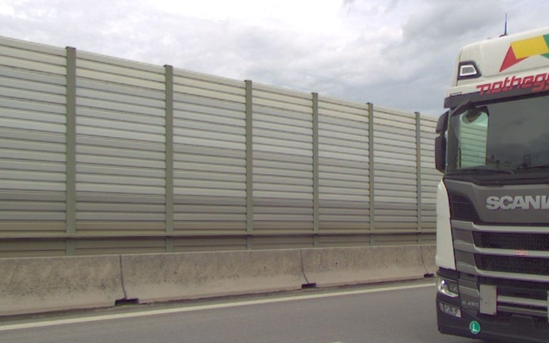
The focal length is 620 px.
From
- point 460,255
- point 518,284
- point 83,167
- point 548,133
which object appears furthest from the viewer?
point 83,167

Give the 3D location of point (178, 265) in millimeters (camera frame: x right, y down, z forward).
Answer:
(-1683, 1584, 10868)

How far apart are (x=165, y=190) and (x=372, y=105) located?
655 centimetres

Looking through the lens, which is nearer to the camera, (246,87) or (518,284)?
(518,284)

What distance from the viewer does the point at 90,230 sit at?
11318 mm

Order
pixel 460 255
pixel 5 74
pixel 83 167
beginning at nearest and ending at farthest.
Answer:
pixel 460 255 → pixel 5 74 → pixel 83 167

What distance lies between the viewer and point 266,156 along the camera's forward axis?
14079 mm

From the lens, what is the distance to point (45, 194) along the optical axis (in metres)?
10.9

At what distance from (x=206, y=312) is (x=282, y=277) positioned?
9.46 feet

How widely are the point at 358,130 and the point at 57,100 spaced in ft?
25.4

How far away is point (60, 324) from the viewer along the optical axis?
844cm

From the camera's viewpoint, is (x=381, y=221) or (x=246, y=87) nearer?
(x=246, y=87)

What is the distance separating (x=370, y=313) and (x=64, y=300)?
15.3ft

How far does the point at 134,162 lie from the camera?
12.0 m

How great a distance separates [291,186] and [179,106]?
331 cm

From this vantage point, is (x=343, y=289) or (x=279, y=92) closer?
(x=343, y=289)

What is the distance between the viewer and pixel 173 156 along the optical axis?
1253 cm

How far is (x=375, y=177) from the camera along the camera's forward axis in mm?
16274

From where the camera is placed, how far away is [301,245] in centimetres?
1451

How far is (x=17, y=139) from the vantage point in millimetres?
10664

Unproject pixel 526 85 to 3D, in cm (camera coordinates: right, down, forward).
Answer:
(272, -89, 676)

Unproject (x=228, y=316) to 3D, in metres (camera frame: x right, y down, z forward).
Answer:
(-0.68, 2.09, 9.20)

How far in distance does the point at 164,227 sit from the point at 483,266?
277 inches
